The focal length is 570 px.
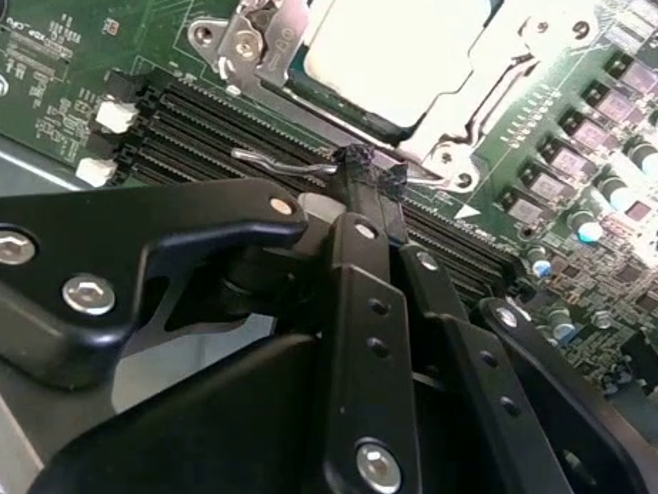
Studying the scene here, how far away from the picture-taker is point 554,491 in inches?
2.83

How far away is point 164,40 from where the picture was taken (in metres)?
0.165

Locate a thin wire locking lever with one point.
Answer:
(281, 166)

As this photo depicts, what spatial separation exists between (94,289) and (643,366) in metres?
0.209

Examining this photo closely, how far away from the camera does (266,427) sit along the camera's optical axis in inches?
2.77

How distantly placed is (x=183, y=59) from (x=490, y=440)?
0.458 feet

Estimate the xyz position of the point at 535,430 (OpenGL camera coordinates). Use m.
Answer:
(0.030, -0.026, -0.082)

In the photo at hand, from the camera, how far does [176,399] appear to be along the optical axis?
6.9 cm

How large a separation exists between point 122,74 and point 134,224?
0.085 m

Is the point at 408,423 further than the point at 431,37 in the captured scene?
No

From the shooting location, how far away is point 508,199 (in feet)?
0.620

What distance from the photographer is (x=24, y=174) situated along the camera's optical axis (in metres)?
0.178

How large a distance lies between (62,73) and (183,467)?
15.0 cm

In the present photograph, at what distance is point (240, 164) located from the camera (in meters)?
0.182

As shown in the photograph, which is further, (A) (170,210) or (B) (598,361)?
(B) (598,361)

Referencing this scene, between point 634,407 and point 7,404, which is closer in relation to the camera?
point 7,404

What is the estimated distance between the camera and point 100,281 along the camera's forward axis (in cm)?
7.4

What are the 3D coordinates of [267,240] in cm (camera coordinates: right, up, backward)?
(-1.2, 0.1, -10.6)
